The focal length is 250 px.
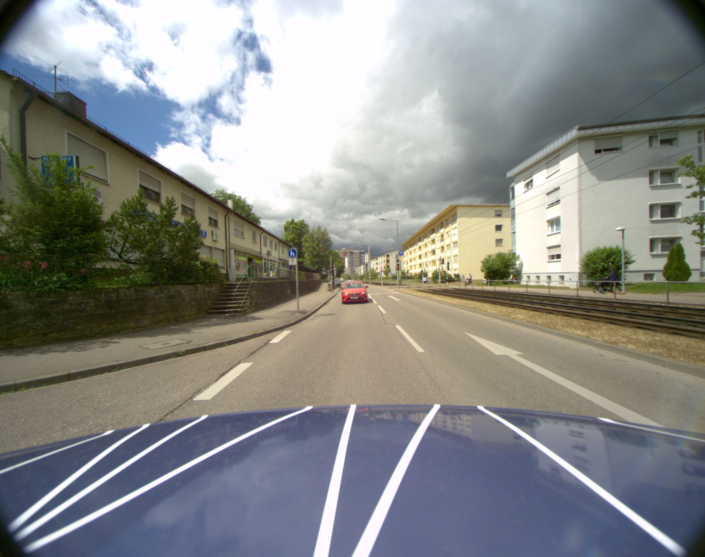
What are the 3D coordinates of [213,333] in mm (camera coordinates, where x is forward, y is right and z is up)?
(7462, -4227, -1581)

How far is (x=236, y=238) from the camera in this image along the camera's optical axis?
2296cm

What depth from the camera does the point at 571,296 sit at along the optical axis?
1508 centimetres

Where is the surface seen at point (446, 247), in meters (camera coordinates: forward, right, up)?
(52.45, 19.59, 7.12)

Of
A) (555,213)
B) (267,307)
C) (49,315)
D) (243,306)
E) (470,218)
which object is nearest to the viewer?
(49,315)

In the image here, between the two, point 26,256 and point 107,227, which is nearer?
point 26,256

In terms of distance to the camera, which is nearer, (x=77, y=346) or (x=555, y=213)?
(x=77, y=346)

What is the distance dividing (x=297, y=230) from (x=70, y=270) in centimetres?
4817

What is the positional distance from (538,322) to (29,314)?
538 inches

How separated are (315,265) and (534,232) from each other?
1321 inches

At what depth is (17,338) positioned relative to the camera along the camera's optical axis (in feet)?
17.4

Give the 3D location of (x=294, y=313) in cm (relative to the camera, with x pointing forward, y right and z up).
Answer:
(1226, -293, -158)

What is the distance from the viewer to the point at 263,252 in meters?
30.8

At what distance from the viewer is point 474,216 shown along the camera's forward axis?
45.9 m

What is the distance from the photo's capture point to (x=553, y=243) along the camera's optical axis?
23.1 m

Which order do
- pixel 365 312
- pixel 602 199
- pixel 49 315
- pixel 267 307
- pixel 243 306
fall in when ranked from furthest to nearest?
pixel 602 199
pixel 267 307
pixel 365 312
pixel 243 306
pixel 49 315

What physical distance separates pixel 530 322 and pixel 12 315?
44.4 feet

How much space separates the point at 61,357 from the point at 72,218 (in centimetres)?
356

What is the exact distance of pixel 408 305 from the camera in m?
14.3

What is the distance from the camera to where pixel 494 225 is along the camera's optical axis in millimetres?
45688

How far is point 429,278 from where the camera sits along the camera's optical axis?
194 ft

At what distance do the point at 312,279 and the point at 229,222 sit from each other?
14943 mm

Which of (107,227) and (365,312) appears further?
(365,312)
